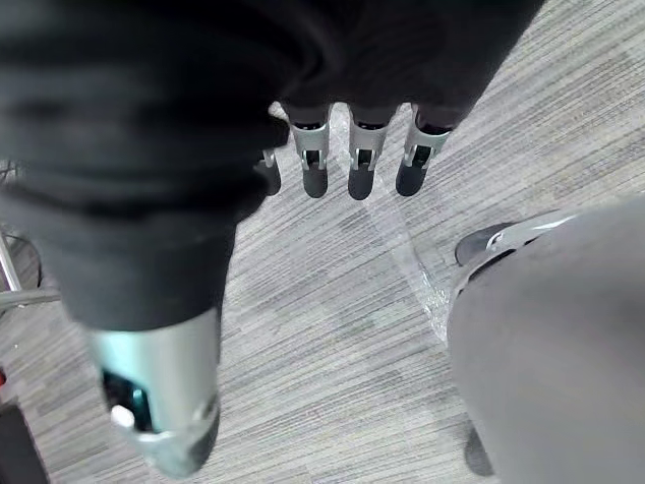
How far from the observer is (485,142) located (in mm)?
513

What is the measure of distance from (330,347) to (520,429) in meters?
0.50

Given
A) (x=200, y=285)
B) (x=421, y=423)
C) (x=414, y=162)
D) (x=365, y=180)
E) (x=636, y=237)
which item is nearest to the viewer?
(x=200, y=285)

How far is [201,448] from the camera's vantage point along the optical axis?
71mm

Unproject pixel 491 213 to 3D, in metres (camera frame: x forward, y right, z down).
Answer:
(0.515, 0.278, -0.047)

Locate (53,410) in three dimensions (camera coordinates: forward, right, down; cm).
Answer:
(82.7, -76.6, 47.9)

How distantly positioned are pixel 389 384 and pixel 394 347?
7.2 centimetres

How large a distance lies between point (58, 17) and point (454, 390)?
0.63 meters

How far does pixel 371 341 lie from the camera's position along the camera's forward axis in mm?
574

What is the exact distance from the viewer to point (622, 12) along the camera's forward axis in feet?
1.48

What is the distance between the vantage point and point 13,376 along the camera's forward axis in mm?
872

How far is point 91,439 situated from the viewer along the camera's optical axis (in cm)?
78.6

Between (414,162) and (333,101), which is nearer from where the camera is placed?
(333,101)

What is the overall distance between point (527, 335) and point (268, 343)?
569 mm

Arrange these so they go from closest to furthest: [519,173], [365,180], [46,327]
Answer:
1. [365,180]
2. [519,173]
3. [46,327]

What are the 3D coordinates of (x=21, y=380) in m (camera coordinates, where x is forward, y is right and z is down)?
(0.862, -0.895, 0.413)

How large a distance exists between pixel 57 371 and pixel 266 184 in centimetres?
110.4

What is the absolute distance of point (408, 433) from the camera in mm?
556

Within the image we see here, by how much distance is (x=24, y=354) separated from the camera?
0.85m

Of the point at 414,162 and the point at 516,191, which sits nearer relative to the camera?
the point at 414,162

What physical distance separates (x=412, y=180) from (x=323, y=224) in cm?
42.7

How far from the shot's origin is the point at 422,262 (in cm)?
54.7

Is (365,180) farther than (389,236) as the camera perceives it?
No
